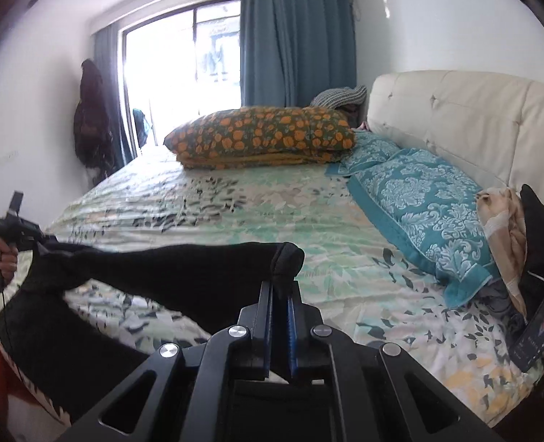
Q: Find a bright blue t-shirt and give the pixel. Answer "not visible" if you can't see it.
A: not visible
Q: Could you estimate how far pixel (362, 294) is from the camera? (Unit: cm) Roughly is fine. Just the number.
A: 37
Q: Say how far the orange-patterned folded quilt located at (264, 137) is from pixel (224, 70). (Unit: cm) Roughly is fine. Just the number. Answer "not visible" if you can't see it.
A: 233
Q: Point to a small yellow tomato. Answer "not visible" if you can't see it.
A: not visible
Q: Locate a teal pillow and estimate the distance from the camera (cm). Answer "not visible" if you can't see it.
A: (420, 206), 46 centimetres
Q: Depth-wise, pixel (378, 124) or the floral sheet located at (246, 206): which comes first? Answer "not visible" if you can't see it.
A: floral sheet located at (246, 206)
